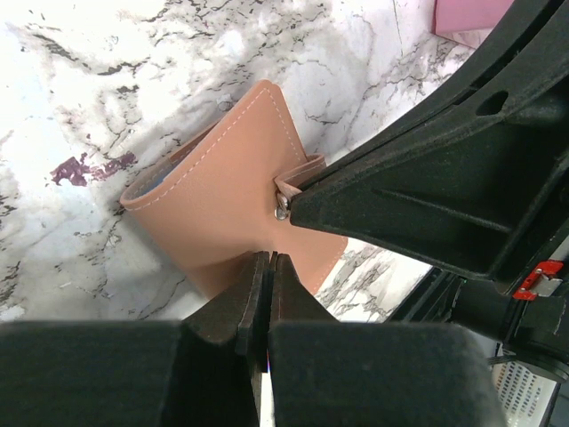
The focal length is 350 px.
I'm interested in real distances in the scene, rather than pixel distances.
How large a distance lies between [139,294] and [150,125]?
0.063 m

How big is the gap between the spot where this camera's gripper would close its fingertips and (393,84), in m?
0.148

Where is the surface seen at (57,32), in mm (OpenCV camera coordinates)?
(-64, -51, 95)

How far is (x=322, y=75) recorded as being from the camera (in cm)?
17.4

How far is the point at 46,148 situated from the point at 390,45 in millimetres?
192

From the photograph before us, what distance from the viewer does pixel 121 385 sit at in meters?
0.030

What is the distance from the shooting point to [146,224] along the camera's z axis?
119 mm

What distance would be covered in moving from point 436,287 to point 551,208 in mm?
289

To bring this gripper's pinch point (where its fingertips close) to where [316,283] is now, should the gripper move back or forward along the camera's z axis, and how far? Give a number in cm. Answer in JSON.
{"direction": "forward", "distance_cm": 4.0}

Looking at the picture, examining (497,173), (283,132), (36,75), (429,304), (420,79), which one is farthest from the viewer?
(429,304)

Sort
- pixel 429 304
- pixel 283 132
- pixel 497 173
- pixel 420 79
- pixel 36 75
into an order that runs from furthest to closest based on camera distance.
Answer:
pixel 429 304 > pixel 420 79 > pixel 283 132 > pixel 497 173 > pixel 36 75

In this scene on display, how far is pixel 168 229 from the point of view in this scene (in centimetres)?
12.5

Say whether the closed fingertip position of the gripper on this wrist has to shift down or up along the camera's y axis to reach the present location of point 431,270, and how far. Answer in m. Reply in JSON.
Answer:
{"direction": "down", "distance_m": 0.037}

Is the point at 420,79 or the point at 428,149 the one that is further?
the point at 420,79

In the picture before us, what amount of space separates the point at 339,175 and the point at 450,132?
4.1cm

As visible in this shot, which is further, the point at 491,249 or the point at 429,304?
the point at 429,304

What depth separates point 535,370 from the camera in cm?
32.8

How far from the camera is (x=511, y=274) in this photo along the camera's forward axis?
0.397ft

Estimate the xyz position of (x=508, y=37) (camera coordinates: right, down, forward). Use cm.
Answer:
(7.0, -5.8, 11.0)

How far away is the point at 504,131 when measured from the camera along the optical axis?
108mm

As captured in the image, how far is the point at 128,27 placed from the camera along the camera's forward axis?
10.7 cm

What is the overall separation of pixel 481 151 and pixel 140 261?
125 millimetres

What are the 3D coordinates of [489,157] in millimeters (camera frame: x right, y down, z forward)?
(67, -20, 115)

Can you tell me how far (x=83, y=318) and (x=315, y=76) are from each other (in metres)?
0.144

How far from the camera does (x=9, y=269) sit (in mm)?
101

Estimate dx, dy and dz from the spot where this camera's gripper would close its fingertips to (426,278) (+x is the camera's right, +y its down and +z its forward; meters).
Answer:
(0.150, 0.044, 0.210)

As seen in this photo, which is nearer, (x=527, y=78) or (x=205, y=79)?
(x=527, y=78)
